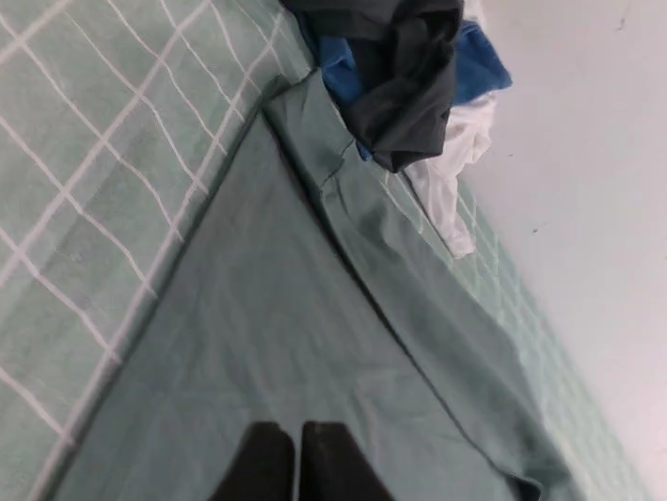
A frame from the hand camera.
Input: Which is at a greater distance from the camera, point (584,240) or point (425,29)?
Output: point (584,240)
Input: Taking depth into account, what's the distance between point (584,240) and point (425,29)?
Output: 0.341 meters
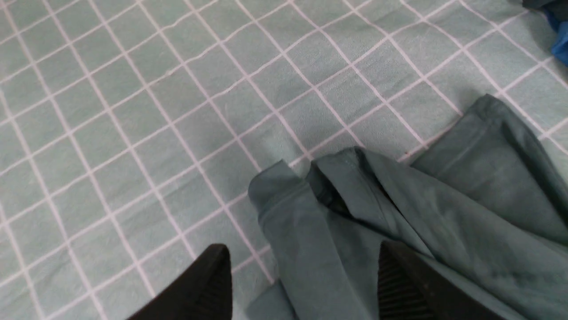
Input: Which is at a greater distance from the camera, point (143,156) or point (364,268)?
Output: point (143,156)
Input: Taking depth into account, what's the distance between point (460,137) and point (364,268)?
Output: 0.132 meters
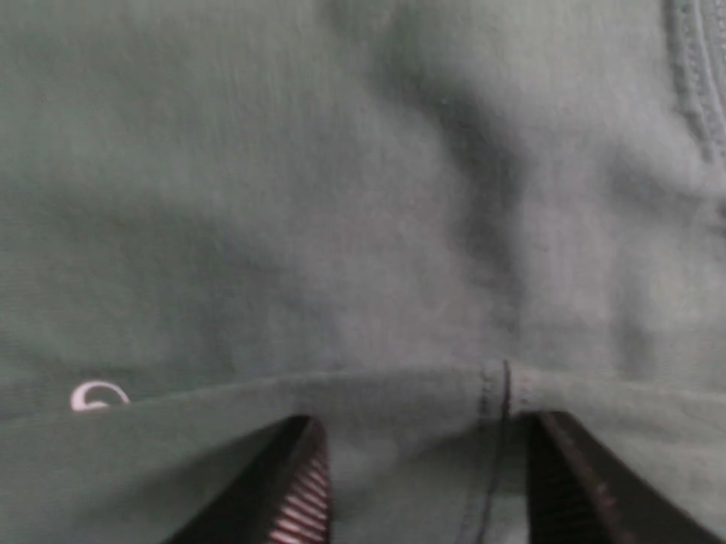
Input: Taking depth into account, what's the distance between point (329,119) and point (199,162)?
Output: 0.022 meters
